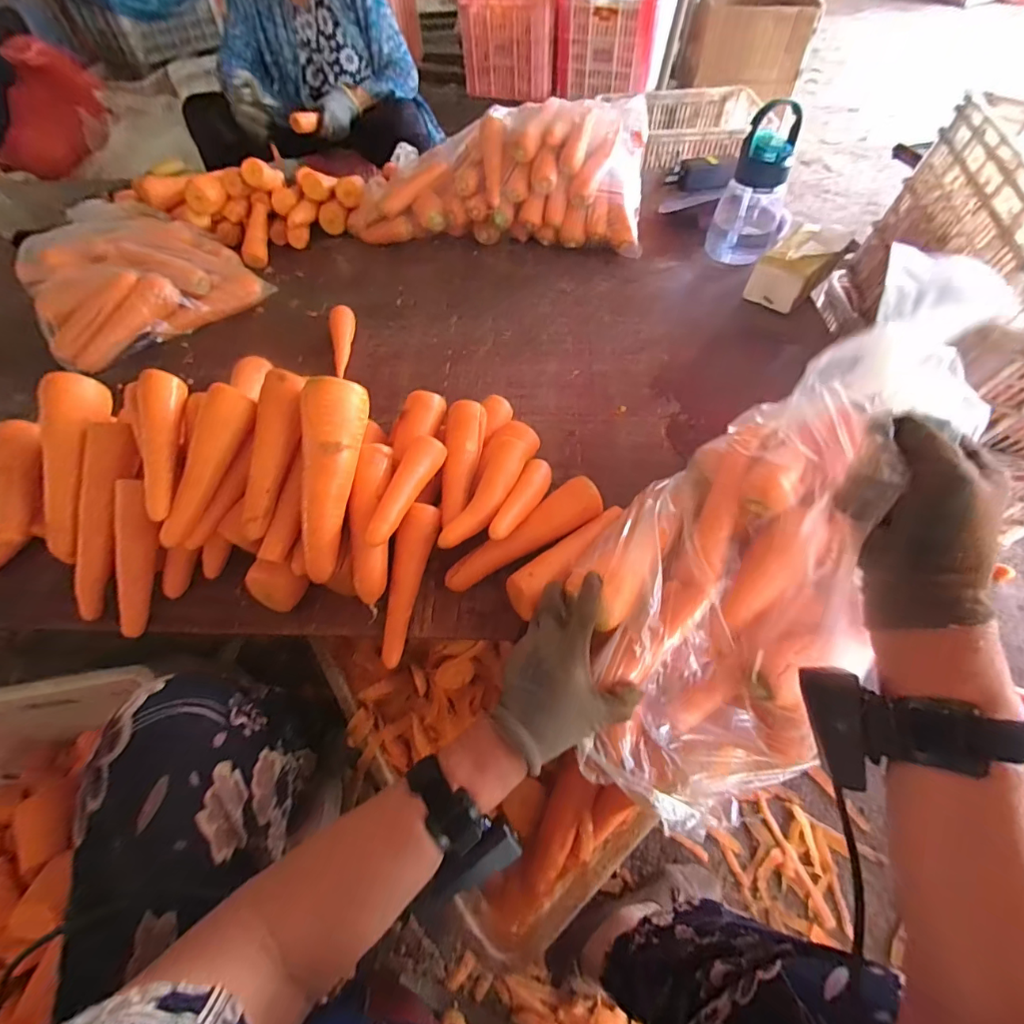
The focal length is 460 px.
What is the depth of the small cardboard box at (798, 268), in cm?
79.9
